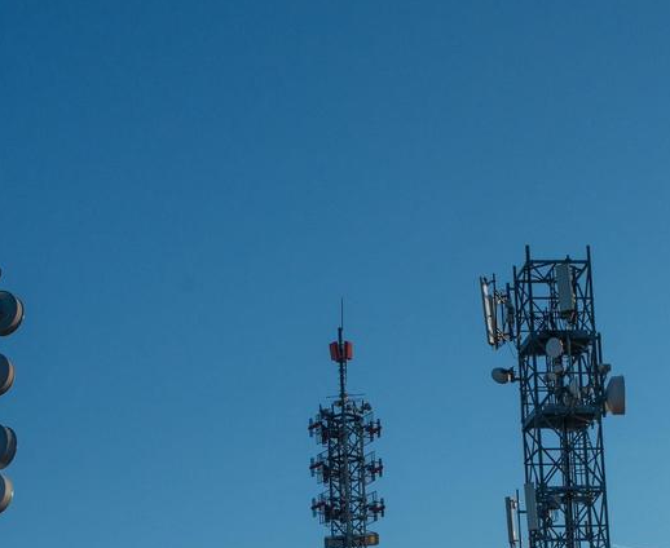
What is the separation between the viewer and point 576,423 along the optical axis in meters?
57.7

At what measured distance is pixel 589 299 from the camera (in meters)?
59.8

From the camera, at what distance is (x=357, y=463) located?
7064 cm

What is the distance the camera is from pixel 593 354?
5874 centimetres

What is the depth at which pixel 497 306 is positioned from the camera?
5956 centimetres

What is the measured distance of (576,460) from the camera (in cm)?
5729
